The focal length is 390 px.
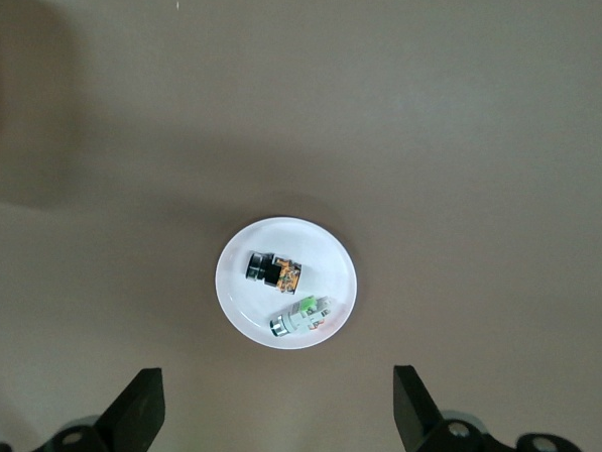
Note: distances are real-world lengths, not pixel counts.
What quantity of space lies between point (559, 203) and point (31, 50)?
2.164 ft

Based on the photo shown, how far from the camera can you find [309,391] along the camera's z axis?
0.561 m

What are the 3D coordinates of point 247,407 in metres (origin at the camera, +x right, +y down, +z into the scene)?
(-0.080, 0.270, 0.577)

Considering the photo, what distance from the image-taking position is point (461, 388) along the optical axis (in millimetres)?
540

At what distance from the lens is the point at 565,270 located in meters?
0.485

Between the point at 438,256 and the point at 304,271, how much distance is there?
173 millimetres

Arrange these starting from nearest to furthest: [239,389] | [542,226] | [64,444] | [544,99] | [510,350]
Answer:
[64,444] < [544,99] < [542,226] < [510,350] < [239,389]

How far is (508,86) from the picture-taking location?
1.433 ft

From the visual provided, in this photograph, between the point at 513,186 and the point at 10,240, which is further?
the point at 10,240

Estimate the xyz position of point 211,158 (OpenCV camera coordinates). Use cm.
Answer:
(-11.1, -8.3, 48.5)

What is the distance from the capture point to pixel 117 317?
21.83 inches

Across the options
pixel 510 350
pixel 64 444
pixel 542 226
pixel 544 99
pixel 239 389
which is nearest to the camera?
pixel 64 444

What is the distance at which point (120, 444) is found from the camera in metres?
0.114

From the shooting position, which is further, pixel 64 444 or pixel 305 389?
pixel 305 389

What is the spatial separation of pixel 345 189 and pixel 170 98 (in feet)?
0.778

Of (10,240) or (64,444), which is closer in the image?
(64,444)

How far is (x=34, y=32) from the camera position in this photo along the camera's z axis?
1.518 ft

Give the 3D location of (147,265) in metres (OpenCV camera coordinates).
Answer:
(-0.208, 0.054, 0.530)

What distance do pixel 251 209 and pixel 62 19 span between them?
311 mm

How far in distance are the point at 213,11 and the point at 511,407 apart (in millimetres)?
645

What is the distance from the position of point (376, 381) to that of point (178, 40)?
0.510 metres

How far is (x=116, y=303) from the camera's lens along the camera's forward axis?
549mm

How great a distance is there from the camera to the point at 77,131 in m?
0.490
